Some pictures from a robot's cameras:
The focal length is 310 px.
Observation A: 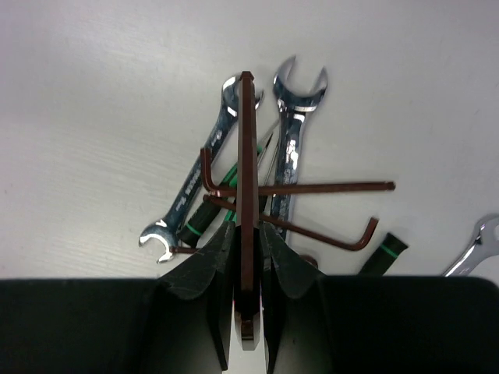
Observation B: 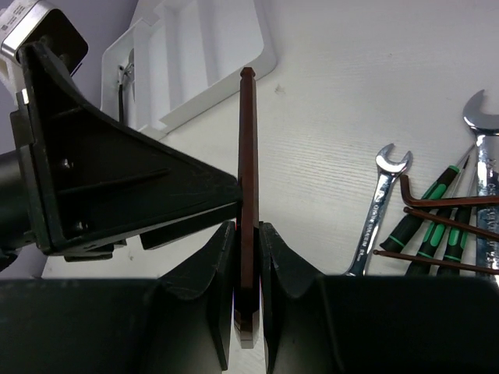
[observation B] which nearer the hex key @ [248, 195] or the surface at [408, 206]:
the hex key @ [248, 195]
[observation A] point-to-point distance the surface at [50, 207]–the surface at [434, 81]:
332mm
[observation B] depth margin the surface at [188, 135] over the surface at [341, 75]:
134mm
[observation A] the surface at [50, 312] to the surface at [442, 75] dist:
292mm
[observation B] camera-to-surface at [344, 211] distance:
324mm
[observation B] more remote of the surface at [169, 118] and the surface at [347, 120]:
the surface at [169, 118]
